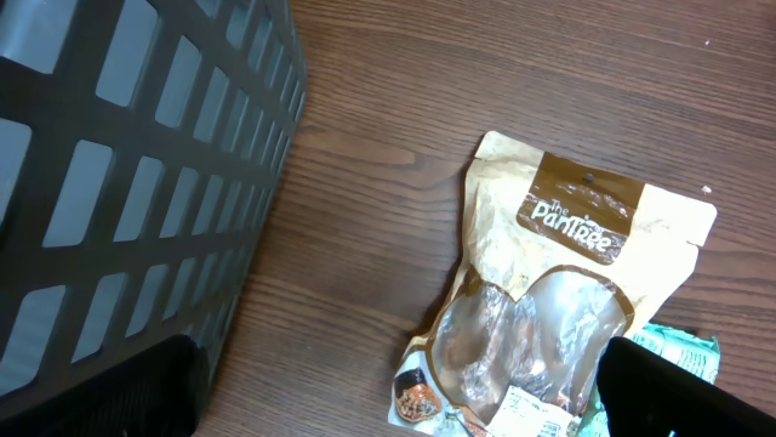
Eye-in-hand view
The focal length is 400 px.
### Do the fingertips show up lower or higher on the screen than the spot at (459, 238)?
lower

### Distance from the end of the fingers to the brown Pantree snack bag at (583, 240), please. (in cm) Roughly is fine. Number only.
21

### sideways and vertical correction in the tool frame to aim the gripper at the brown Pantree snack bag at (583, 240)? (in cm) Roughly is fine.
right by 13, then down by 6

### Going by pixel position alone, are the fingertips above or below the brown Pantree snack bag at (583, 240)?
below

